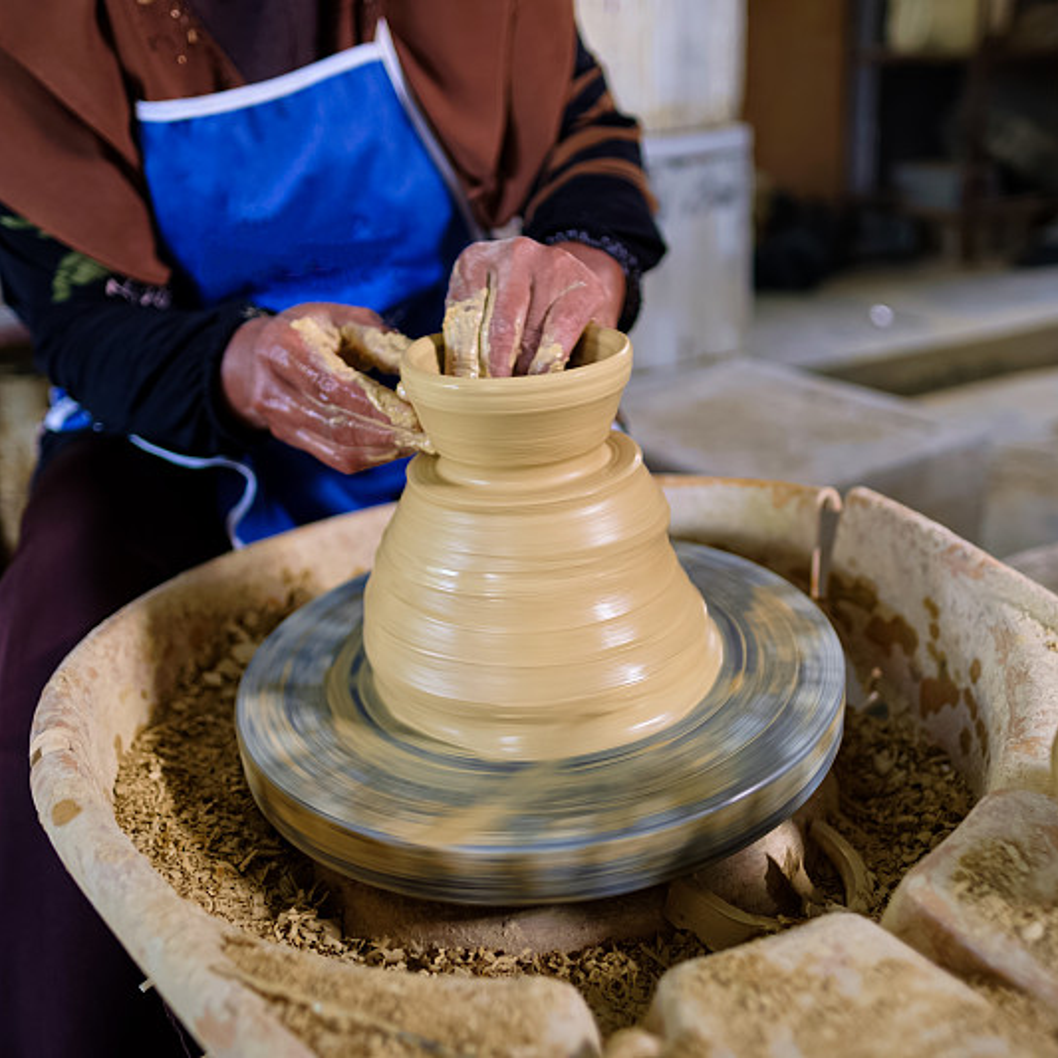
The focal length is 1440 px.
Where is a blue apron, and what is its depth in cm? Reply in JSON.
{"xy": [302, 235], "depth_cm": 99.9}
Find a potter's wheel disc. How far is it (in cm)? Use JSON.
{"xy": [542, 806], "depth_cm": 67.1}
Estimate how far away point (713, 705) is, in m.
0.737
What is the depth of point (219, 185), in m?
0.973
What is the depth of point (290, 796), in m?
0.688
